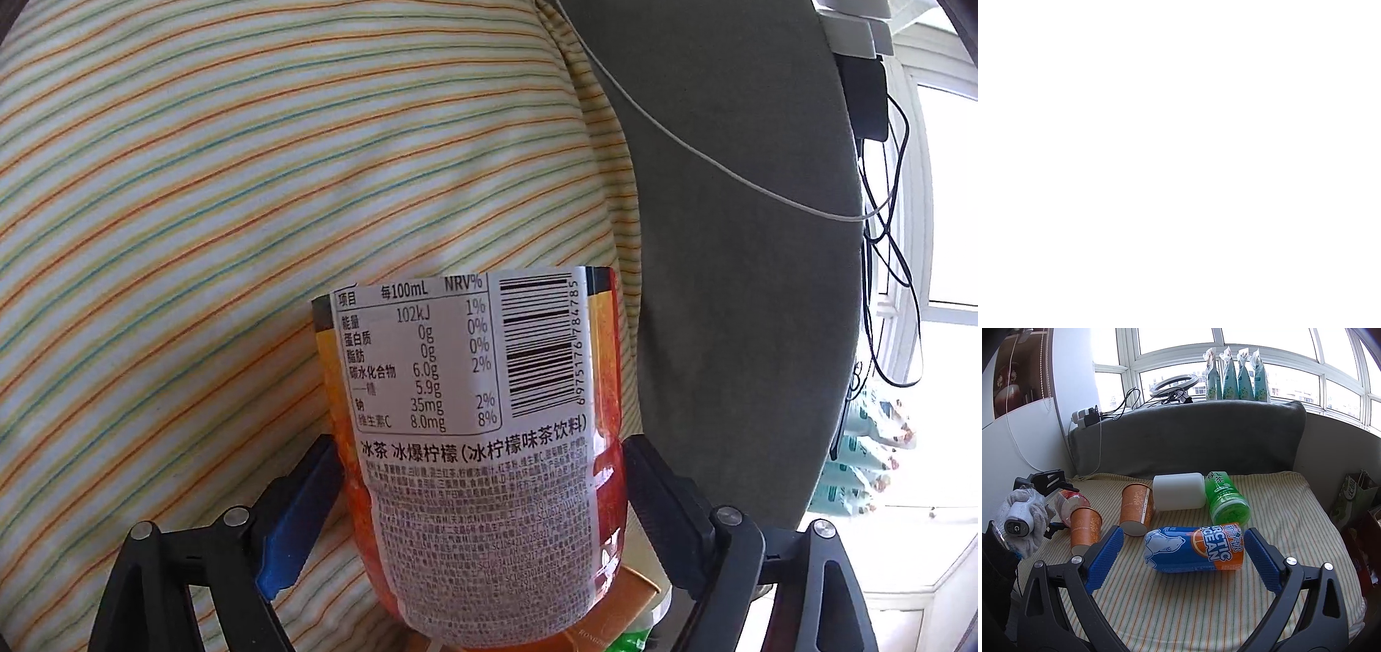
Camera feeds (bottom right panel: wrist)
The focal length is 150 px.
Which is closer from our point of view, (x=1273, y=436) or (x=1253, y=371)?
(x=1273, y=436)

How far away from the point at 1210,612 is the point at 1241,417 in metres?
0.42

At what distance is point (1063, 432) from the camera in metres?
0.49

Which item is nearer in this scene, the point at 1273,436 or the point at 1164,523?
the point at 1164,523

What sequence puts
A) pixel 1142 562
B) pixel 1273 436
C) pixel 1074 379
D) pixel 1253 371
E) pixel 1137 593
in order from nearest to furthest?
pixel 1137 593 → pixel 1142 562 → pixel 1273 436 → pixel 1253 371 → pixel 1074 379

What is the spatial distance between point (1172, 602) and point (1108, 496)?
329 mm

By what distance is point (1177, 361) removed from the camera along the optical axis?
2.852 ft

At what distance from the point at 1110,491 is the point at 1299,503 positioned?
488mm

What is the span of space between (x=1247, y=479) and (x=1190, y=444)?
183mm

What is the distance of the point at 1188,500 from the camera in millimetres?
285

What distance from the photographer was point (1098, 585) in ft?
0.21

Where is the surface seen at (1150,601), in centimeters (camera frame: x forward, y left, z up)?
(15.9, 4.3, -15.6)

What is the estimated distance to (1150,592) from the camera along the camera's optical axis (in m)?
0.17

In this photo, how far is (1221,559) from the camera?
0.16 metres

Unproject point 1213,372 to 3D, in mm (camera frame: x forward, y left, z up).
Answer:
(434, -112, 407)

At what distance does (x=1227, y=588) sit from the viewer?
0.539 feet

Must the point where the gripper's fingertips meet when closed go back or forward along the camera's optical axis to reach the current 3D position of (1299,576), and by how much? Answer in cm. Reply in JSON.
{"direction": "back", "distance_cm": 8.0}

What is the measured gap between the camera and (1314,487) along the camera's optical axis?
40.5cm

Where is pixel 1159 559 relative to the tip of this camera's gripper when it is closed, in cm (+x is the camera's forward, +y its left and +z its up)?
(3.9, 3.0, -5.2)

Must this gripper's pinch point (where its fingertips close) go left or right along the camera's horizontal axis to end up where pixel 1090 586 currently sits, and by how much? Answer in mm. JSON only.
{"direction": "left", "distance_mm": 49}

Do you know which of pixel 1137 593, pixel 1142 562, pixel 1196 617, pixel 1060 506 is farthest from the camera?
pixel 1060 506

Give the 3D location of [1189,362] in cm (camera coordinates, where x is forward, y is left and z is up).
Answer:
(86.9, -5.1, 91.9)

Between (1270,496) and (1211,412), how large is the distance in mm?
254

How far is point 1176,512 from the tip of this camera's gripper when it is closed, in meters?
0.19

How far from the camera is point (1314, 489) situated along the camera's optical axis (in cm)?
40.9

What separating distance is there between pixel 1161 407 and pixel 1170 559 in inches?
15.11

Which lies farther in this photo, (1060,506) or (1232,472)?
(1232,472)
